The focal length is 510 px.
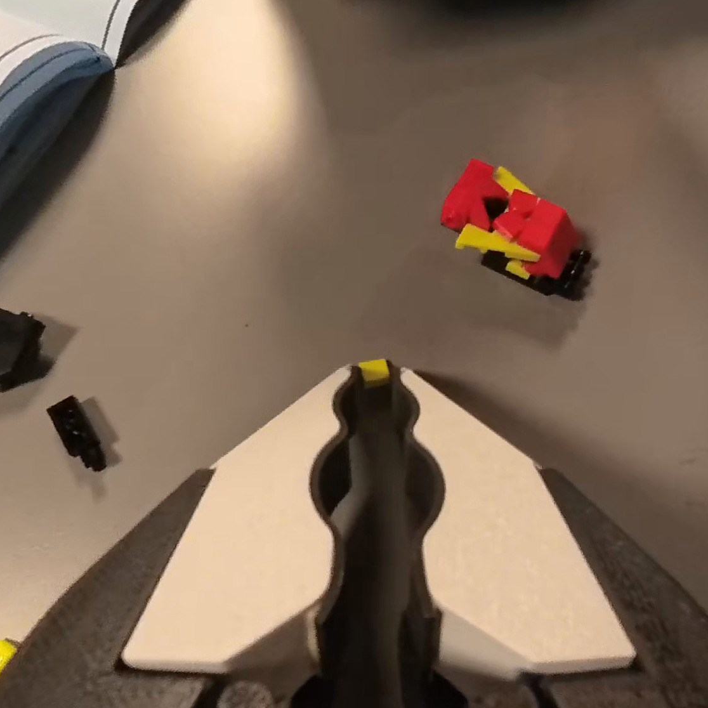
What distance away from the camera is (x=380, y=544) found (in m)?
0.135

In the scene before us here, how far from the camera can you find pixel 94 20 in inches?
8.24

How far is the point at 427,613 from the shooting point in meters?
0.070

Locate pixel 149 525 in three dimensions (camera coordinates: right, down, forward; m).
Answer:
(-0.033, 0.029, 0.082)

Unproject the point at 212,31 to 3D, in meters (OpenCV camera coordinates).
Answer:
(-0.051, -0.118, 0.216)

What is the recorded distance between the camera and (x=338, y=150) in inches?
7.57

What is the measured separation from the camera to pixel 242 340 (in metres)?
0.162

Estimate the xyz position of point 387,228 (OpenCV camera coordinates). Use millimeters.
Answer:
(13, -40, 179)

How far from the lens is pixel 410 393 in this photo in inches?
4.74

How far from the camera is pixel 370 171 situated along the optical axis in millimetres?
188

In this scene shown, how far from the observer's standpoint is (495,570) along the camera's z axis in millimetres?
71

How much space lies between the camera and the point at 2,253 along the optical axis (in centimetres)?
17.6

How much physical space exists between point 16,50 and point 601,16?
0.688 ft
